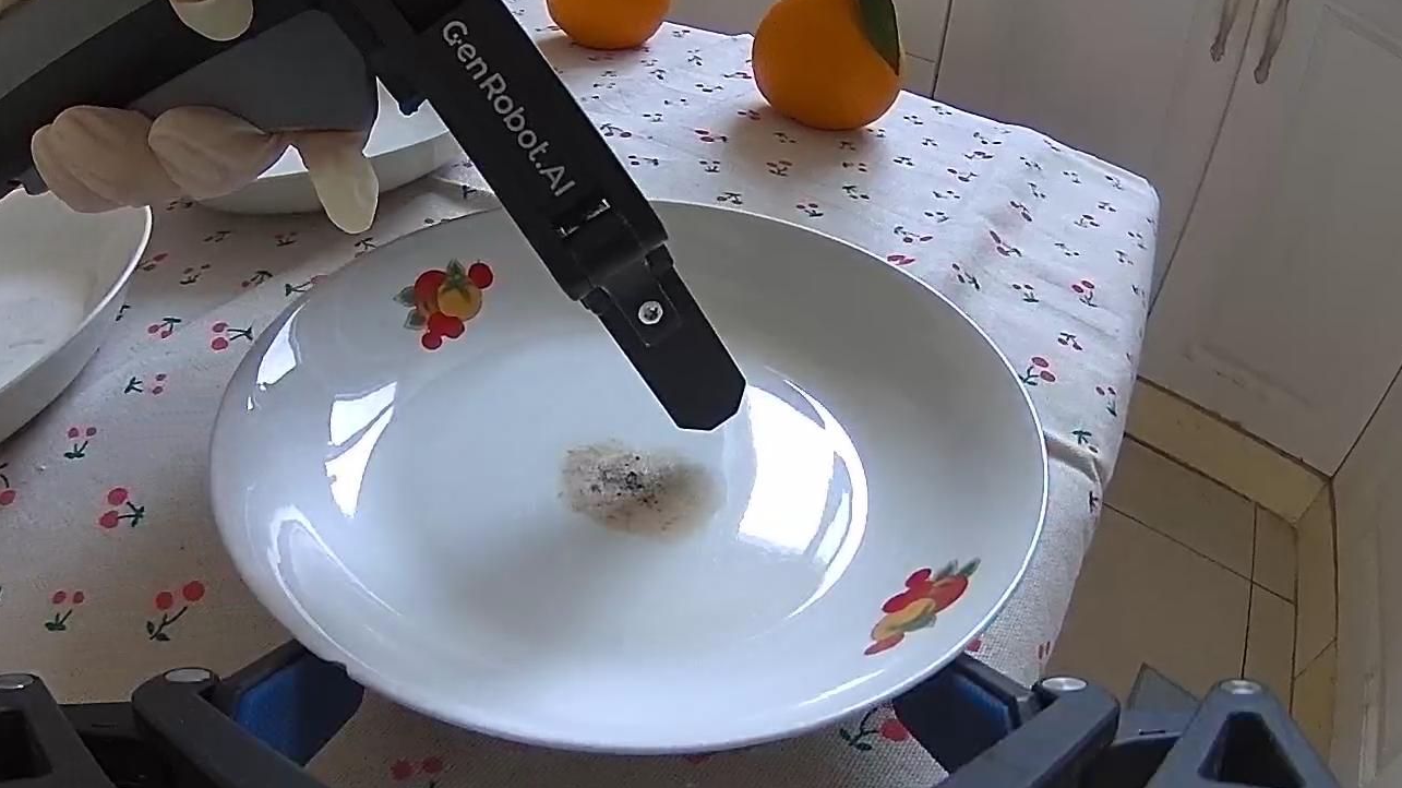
**Question:** Suppose a robot drags the large white plate located at (x=419, y=155) a little to the right. Relative to the image, is that away from the centre or toward the centre?
**Answer:** toward the centre

**Question:** Starting from the centre of the picture, which direction leads away from the large white plate located at (x=419, y=155), left or right?
**Answer:** right

